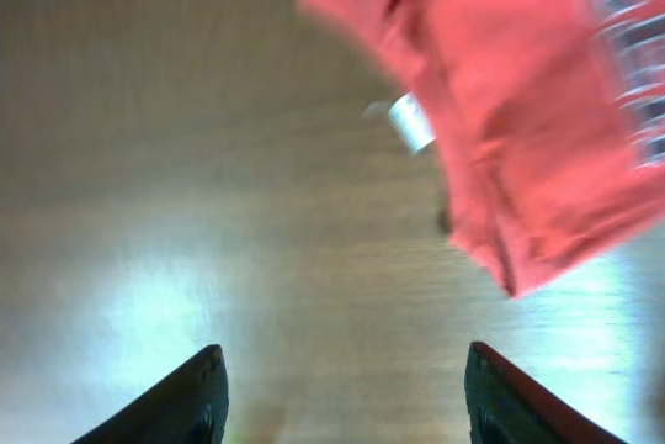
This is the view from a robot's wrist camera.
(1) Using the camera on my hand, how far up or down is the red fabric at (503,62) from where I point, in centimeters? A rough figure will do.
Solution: up by 6 cm
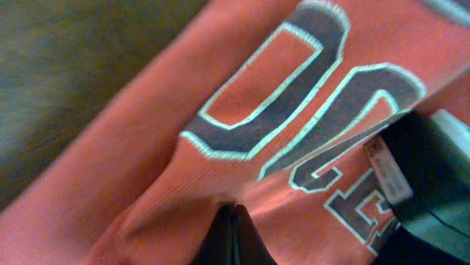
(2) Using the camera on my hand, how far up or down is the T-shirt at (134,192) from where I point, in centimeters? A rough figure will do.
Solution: up by 2 cm
